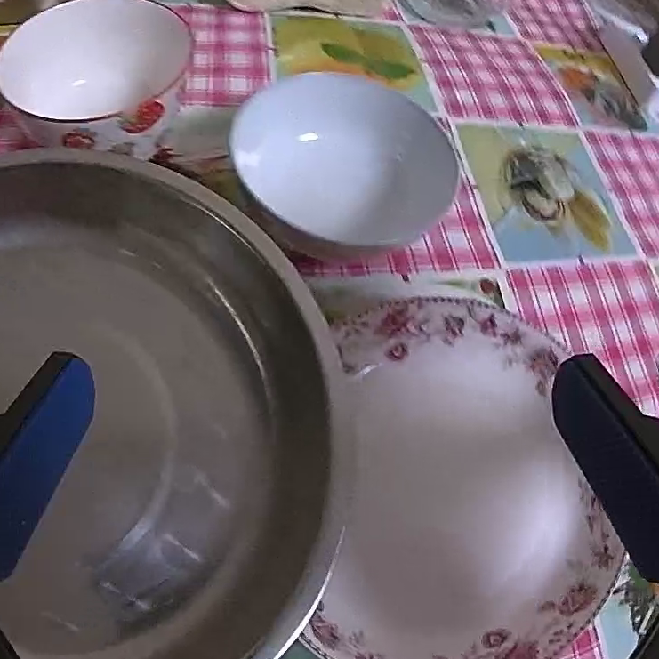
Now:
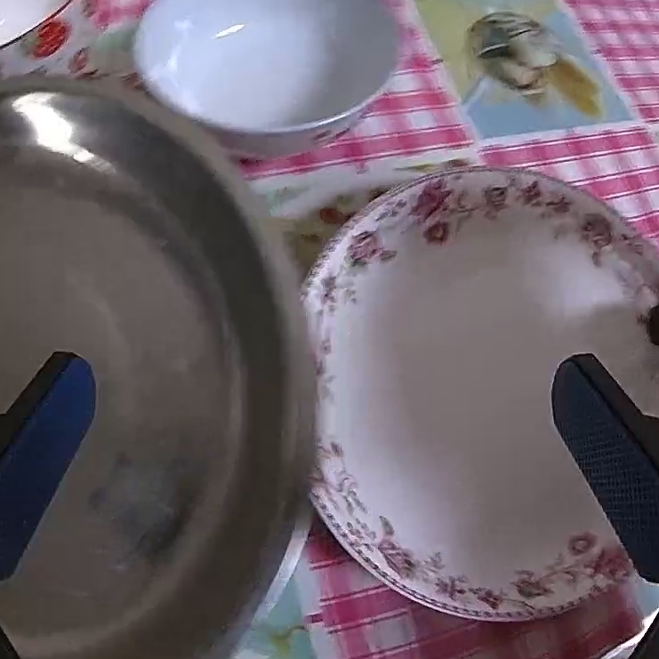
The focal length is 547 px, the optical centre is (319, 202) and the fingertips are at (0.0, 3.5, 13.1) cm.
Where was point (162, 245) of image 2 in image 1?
[216, 325]
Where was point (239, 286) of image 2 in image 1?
[285, 369]
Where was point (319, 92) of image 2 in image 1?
[379, 211]
